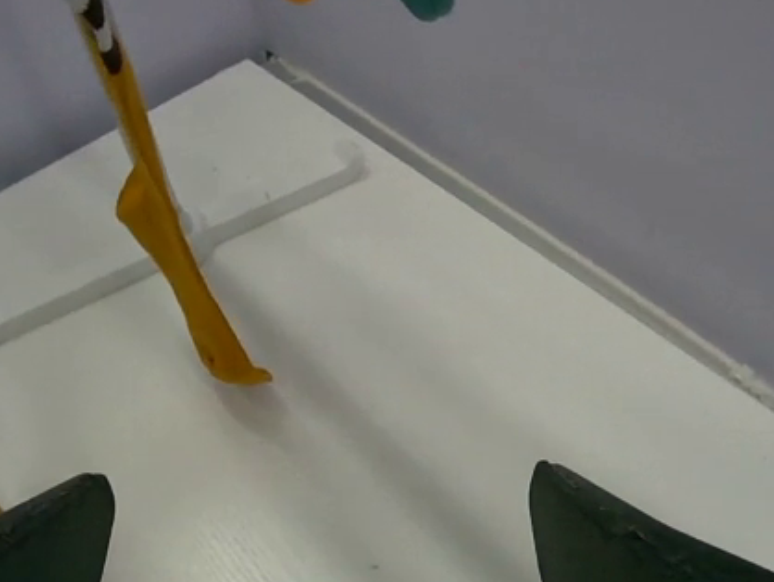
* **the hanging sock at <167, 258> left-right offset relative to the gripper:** Left 10 cm
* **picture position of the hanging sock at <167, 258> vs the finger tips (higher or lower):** Higher
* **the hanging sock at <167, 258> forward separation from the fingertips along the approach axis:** 26 cm
